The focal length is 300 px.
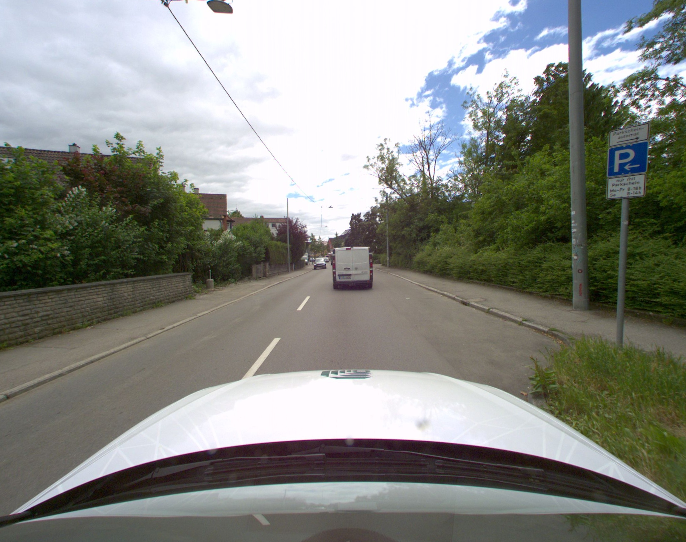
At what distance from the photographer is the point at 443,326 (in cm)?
663

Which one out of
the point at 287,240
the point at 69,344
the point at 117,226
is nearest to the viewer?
the point at 69,344

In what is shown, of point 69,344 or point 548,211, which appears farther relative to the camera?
point 548,211

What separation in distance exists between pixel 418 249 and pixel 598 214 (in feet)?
52.0

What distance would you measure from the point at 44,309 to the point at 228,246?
13668 millimetres

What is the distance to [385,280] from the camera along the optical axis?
60.9 ft

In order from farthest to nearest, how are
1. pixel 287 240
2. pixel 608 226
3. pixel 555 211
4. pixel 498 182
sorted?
pixel 287 240 > pixel 498 182 > pixel 555 211 > pixel 608 226

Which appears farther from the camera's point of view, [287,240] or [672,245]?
[287,240]

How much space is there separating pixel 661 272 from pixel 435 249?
1361 centimetres

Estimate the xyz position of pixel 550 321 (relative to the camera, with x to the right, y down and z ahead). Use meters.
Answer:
(4.45, 1.07, 6.58)

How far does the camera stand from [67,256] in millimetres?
7692

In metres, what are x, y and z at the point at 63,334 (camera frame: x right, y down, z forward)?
(-5.87, 1.31, 6.41)

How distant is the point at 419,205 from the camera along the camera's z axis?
2499 centimetres

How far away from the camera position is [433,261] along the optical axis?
18.6 metres

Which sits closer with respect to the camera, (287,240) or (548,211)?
(548,211)

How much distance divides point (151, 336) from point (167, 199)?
21.3 ft

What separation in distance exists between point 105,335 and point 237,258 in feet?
48.0

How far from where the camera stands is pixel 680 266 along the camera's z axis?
5.57 metres

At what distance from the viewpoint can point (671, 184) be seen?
264 inches

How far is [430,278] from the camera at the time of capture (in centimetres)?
1812

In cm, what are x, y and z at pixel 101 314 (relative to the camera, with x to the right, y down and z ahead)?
(-588, 103, 742)

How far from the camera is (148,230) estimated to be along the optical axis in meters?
11.1

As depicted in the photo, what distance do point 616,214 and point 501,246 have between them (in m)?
5.05
